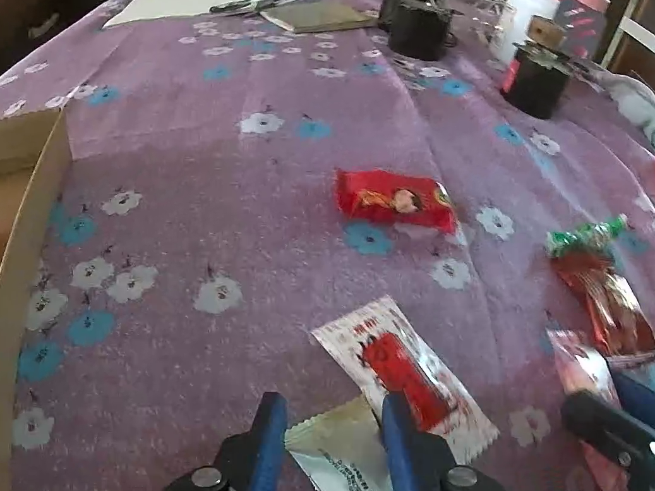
Input: A helper must lay a rope straight from the camera to one object. Which requires the shortest rope, the red pouch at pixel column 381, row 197 or the notebook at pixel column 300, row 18?
[A] the red pouch
[B] the notebook
Output: A
Input: Were both items moved onto the same ray from the camera without changing their distances, which would be the occluder, the notebook or the red pouch?
[A] the red pouch
[B] the notebook
Output: A
